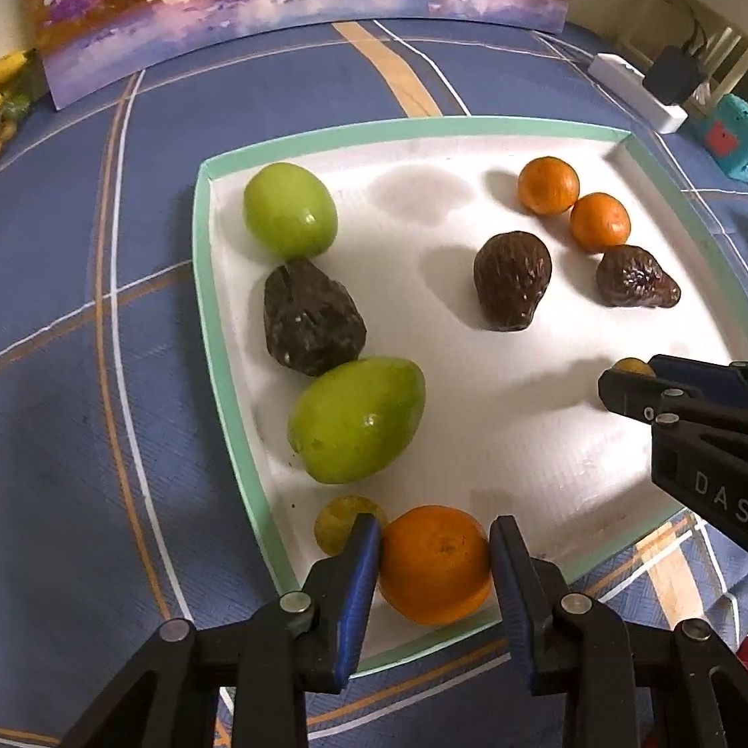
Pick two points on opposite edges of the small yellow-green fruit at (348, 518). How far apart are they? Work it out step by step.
True span ≈ 2.4 cm
Opposite edges: (315, 539), (375, 502)
Span in the image = √((375 - 315)² + (539 - 502)²) = 70 px
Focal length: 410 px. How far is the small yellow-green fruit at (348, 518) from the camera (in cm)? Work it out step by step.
Depth = focal length · true span / span in the image = 410 · 2.4 / 70 = 14.1 cm
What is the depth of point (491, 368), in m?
0.18
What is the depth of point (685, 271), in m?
0.23
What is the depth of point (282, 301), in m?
0.14
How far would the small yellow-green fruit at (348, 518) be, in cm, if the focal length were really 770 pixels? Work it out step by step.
Depth = focal length · true span / span in the image = 770 · 2.4 / 70 = 26.4 cm
